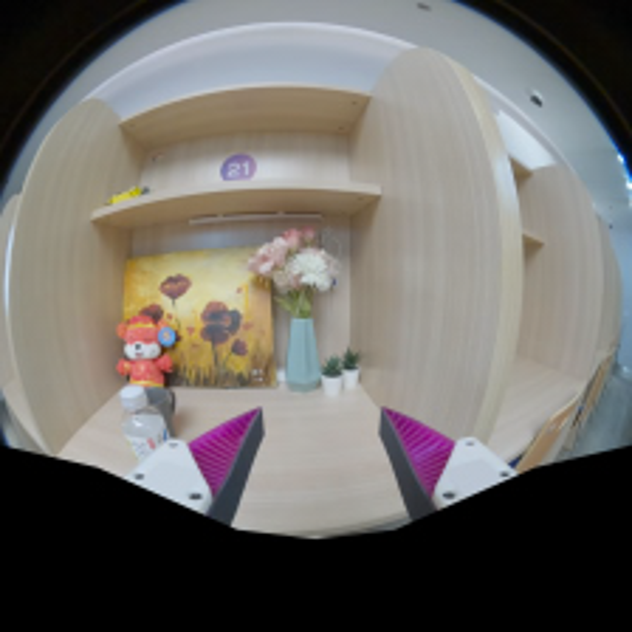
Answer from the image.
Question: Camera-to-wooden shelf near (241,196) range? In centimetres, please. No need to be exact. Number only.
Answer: 50

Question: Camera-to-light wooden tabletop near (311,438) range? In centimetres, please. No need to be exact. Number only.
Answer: 45

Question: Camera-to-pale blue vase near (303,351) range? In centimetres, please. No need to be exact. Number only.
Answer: 62

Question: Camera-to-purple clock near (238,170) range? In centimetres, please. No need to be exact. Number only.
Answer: 66

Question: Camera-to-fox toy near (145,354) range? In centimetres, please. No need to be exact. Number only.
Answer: 52

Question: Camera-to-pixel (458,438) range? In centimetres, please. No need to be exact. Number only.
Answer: 26

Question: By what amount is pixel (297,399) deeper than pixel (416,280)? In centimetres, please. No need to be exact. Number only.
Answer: 23

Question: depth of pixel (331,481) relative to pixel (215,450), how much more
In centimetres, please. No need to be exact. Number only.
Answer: 23

